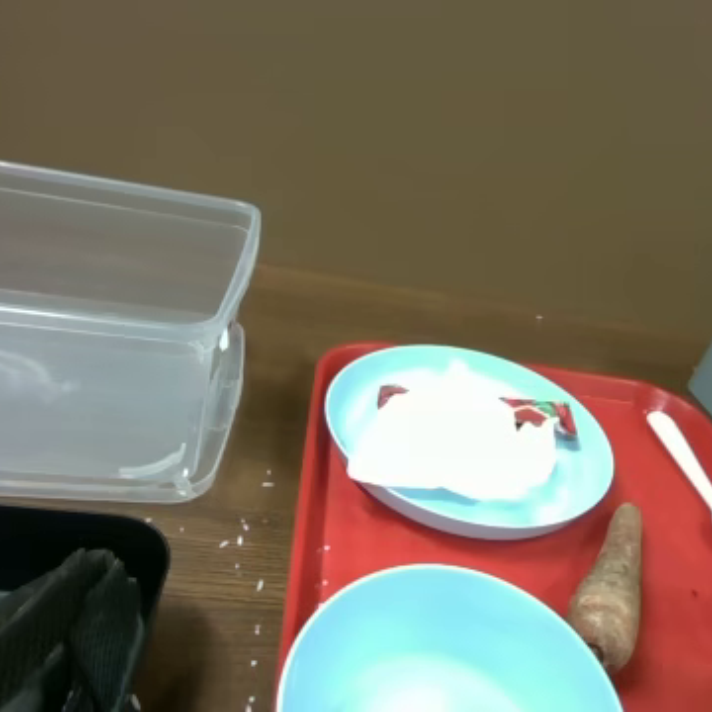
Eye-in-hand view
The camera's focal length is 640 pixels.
if the hand moves 120 mm straight ahead, does it still fall short of the plate at pixel (562, 501)
Yep.
left or right for the plate at pixel (562, 501)
right
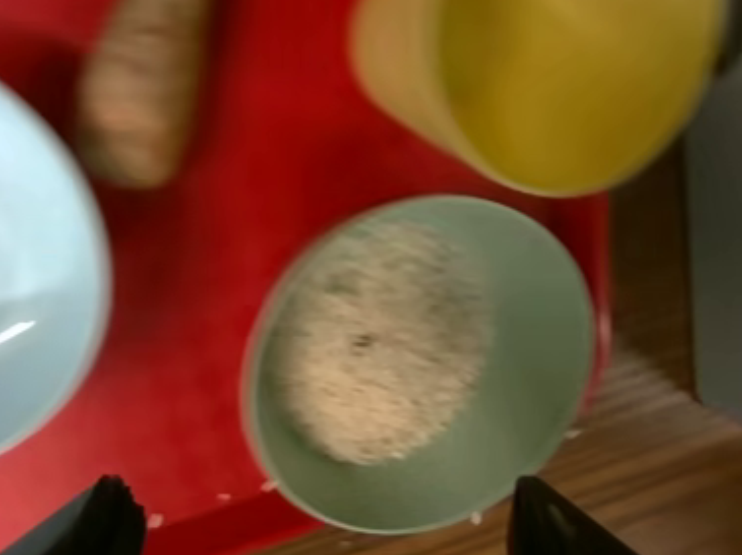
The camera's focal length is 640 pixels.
if the hand moves 57 mm straight ahead, does it still fall short of the rice
Yep.
left or right for the rice
right
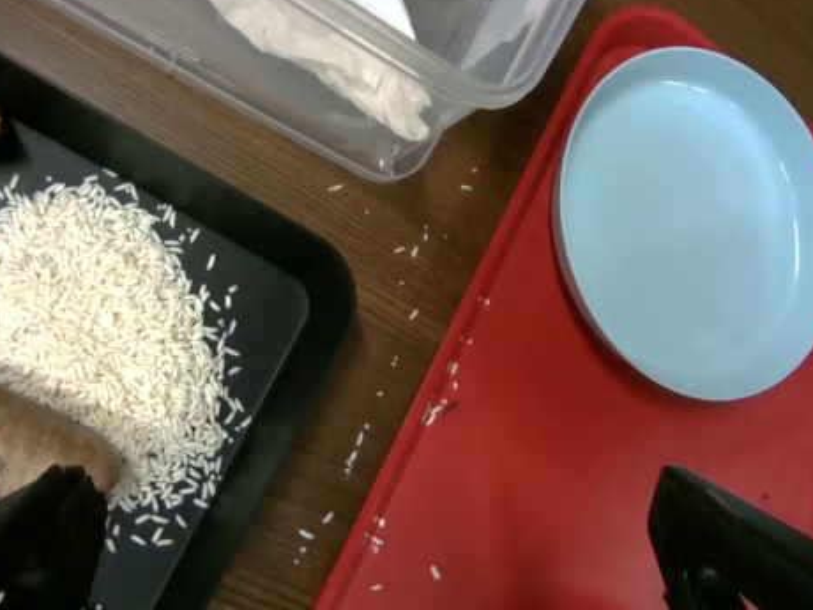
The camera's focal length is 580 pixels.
left or right for the plate at pixel (697, 218)
right
